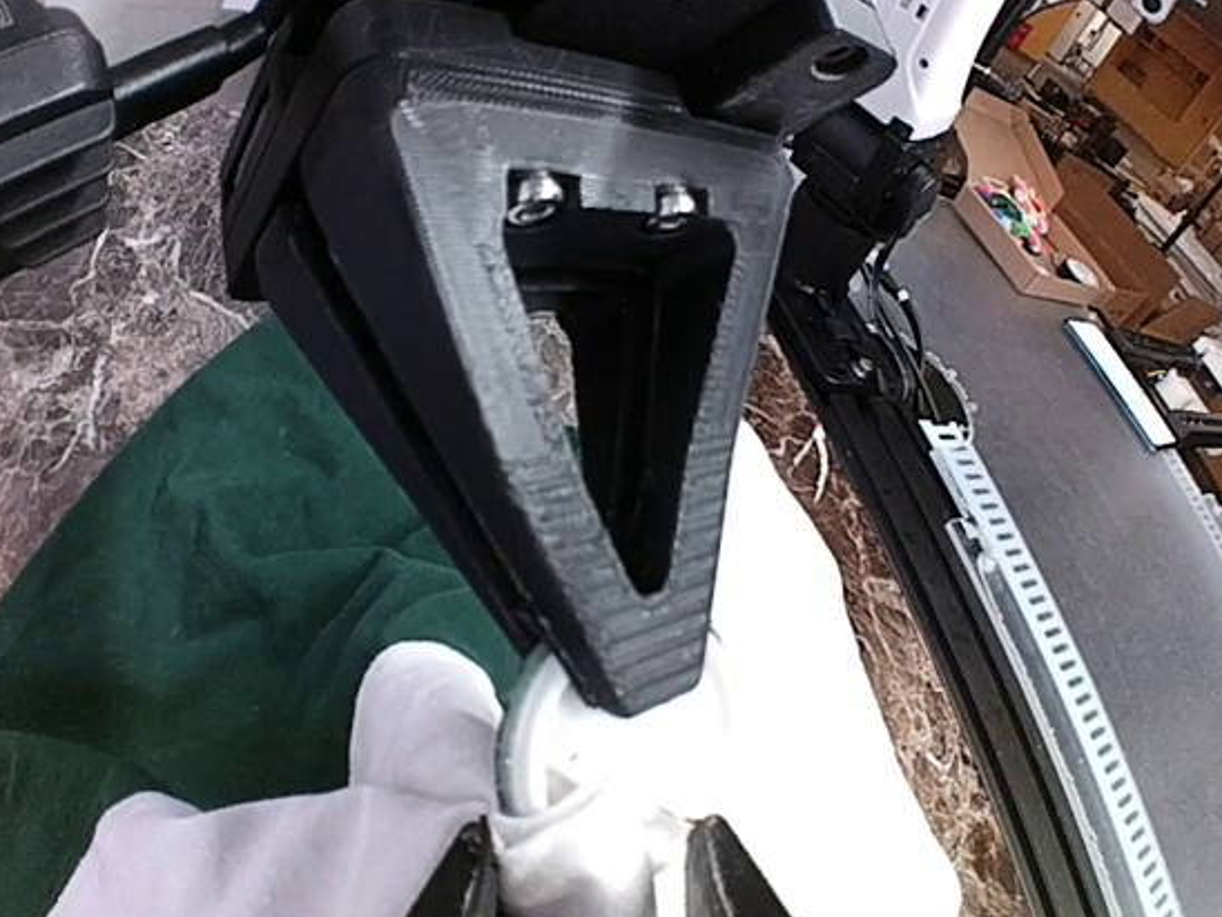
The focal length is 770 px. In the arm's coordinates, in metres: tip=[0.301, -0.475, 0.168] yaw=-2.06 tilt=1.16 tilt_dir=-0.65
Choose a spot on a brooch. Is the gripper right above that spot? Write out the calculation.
Brooch: at (536, 744)
Going straight down, the gripper lands at: (596, 851)
Gap right in the image ~ -0.011 m
Gap up in the image ~ 0.011 m
Image right, in the arm's axes = (cos(yaw), sin(yaw)) = (cos(-2.06), sin(-2.06)) = (-0.470, -0.883)
Image up, in the arm's axes = (-sin(yaw), cos(yaw)) = (0.883, -0.470)
Move = gap right * image right + gap up * image up = -0.011 * (-0.470, -0.883) + 0.011 * (0.883, -0.470) = (0.015, 0.005) m
Target = tip + move = (0.301, -0.475) + (0.015, 0.005) = (0.316, -0.470) m
Distance to move = sqrt(0.015**2 + 0.005**2) = 0.016 m
Lined up (within 0.02 m)? 0.016 < 0.02, so yes
